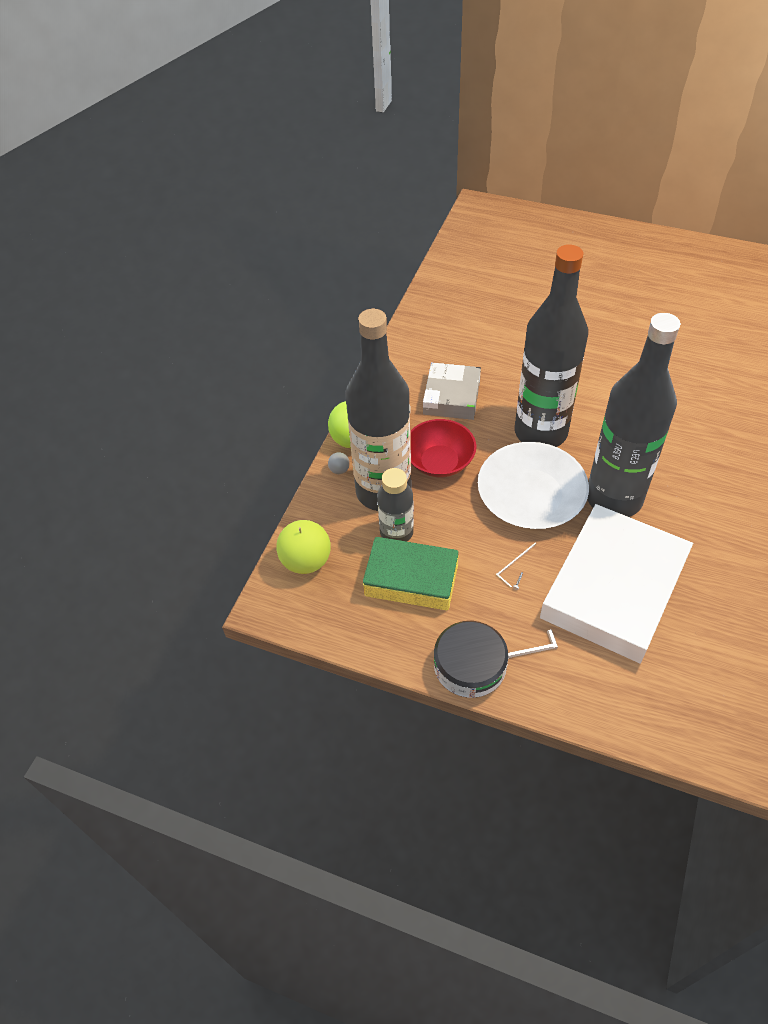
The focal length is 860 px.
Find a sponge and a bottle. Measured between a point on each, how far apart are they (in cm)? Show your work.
Sponge: at (411, 573), depth ≈ 105.2 cm
Bottle: at (553, 357), depth ≈ 106.3 cm
Offset in the image plane ≈ 31.7 cm
Depth offset = 106.3 − 105.2 = 1.1 cm
Distance = √(offset in the image plane² + depth offset²) = √(31.7² + 1.1²) = 31.7 cm
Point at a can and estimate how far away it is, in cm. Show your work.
Location: (470, 659)
Edges: (471, 621), (471, 697)
Size in pixels = 697 − 621 = 76 px
Real size ≈ 8.7 cm
Depth = focal length × real size ÷ size in pixels = 860 × 8.7 ÷ 76 = 98.4 cm
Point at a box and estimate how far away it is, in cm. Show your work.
Location: (452, 391)
Edges: (426, 388), (477, 393)
Size in pixels = √((477 − 426)² + (393 − 388)²) = 51 px
Real size ≈ 7.3 cm
Depth = focal length × real size ÷ size in pixels = 860 × 7.3 ÷ 51 = 123.1 cm
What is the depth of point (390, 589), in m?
1.048
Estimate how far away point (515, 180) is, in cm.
152.3
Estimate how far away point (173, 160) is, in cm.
335.5
